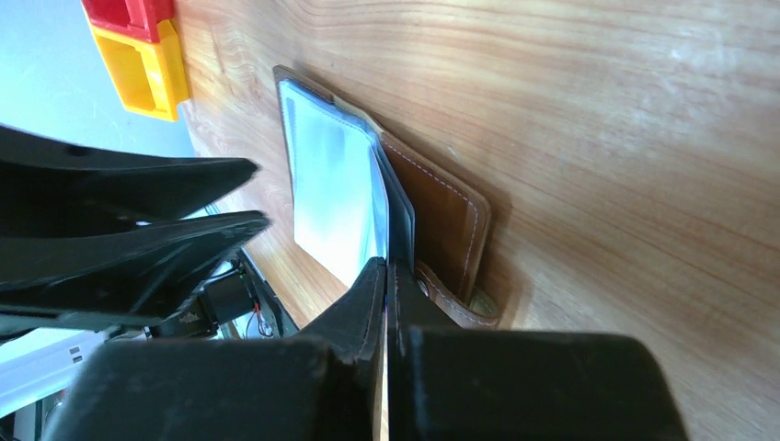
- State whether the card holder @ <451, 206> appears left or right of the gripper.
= right
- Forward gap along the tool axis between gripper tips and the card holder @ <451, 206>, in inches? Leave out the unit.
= 0.5
